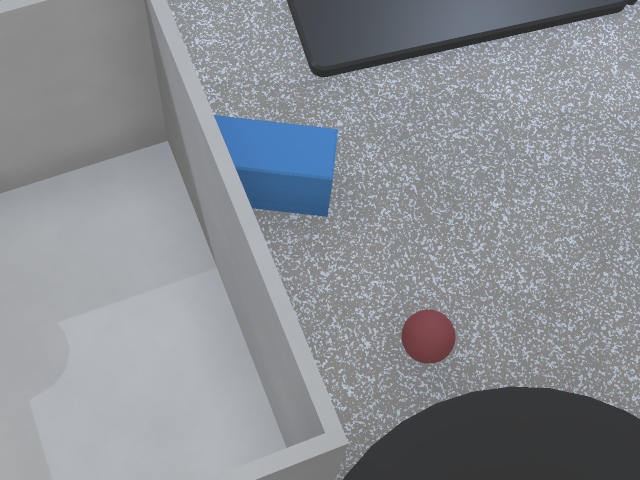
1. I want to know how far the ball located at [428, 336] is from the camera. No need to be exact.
I'd estimate 0.58 m.
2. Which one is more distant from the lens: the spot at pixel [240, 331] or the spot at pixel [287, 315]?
The spot at pixel [240, 331] is further away.
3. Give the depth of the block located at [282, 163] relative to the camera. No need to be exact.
0.60 m.
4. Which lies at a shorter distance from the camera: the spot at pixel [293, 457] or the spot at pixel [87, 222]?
That's the spot at pixel [293, 457].
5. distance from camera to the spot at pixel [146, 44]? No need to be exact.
Roughly 0.55 m.
